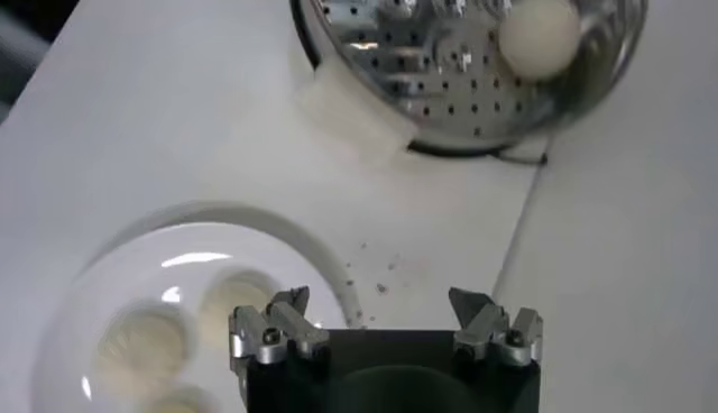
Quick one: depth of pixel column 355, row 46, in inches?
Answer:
12.8 in.
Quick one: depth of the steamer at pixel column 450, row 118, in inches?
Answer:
13.5 in.
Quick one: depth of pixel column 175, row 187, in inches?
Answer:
16.3 in.
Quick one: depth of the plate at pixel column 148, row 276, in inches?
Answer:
15.4 in.
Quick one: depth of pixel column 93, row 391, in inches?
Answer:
14.8 in.
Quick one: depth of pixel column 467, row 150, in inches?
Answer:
13.3 in.
